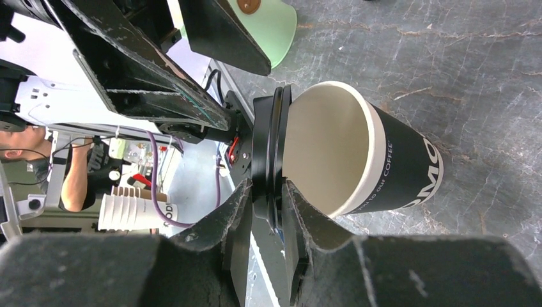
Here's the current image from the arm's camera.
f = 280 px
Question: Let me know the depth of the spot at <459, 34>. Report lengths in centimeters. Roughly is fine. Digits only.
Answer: 22

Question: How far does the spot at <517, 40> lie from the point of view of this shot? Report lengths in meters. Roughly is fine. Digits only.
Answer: 0.19

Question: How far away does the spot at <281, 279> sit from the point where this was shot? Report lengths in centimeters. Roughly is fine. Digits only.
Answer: 35

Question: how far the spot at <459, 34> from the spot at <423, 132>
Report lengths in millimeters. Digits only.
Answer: 81

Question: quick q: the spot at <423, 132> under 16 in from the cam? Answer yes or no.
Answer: Yes.

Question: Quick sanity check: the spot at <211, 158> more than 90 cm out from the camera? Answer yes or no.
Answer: No.

